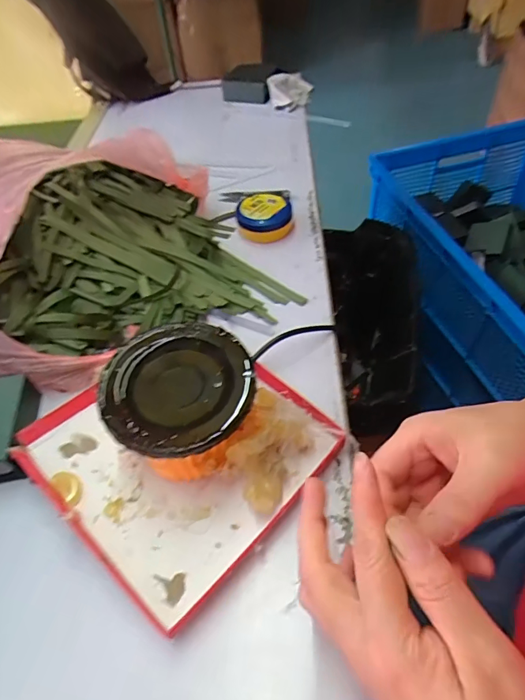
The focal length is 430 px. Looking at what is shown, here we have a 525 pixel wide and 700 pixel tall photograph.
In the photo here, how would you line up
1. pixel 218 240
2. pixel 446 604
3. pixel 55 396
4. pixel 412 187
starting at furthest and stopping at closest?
pixel 412 187 → pixel 218 240 → pixel 55 396 → pixel 446 604

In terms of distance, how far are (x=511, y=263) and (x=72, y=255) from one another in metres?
0.960

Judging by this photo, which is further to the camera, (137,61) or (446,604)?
(137,61)

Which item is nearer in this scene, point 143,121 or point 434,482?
point 434,482

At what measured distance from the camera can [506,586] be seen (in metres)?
0.385

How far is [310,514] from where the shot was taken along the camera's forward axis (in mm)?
243

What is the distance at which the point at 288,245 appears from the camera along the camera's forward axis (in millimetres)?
540

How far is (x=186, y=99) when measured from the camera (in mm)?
816

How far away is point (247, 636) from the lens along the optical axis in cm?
28.8

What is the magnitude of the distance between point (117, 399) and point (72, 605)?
15.5 cm

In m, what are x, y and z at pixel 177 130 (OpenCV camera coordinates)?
(-0.171, -0.441, 0.868)

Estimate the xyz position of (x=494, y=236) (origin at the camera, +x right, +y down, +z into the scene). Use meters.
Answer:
(0.567, -0.277, 1.059)

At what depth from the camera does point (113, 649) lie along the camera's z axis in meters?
0.300

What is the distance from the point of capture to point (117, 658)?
0.297 meters

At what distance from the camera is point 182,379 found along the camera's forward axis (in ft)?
1.079

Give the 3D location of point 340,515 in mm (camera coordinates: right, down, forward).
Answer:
(60, 127, 334)

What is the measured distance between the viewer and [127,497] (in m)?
0.343

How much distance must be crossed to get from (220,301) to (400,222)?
27.57 inches

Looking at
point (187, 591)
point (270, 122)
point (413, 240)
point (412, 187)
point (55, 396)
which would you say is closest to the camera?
point (187, 591)

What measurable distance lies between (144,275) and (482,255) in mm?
872

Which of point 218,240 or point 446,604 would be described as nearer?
point 446,604

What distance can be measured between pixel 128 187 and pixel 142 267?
0.159 metres

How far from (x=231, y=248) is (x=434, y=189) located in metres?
0.959
